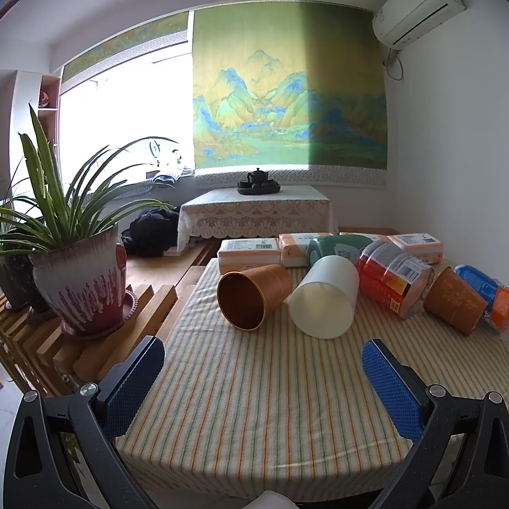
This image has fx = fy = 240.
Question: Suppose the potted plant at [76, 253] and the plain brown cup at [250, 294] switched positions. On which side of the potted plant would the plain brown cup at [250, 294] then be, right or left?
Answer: left

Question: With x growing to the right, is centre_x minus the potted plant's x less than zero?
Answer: no

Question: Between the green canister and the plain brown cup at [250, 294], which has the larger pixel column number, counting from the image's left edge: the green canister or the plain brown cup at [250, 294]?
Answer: the green canister

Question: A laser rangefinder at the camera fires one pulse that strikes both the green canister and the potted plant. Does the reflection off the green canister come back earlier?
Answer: no

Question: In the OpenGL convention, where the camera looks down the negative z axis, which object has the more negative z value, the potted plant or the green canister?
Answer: the green canister

